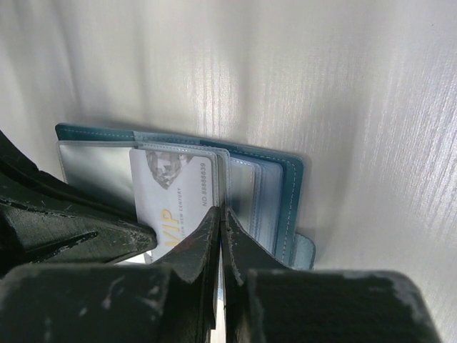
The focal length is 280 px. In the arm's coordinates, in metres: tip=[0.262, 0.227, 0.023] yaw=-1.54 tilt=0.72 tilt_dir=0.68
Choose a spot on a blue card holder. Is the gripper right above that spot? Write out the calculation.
Blue card holder: at (295, 250)
Going straight down, the gripper lands at: (232, 203)
Gap right in the picture ≈ 0.039 m
Gap up in the picture ≈ -0.017 m
Picture right, in the arm's axes = (cos(yaw), sin(yaw)) = (cos(-1.54), sin(-1.54)) = (0.031, -1.000)
Picture up, in the arm's axes = (-sin(yaw), cos(yaw)) = (1.000, 0.031)
Move = gap right × picture right + gap up × picture up = 0.039 × (0.031, -1.000) + (-0.017) × (1.000, 0.031) = (-0.016, -0.040) m
Target = tip + move = (0.262, 0.227) + (-0.016, -0.040) = (0.246, 0.187) m
Distance to move = √((-0.016)² + (-0.040)²) = 0.043 m
Lined up (within 0.02 m)? 0.043 ≥ 0.02, so no
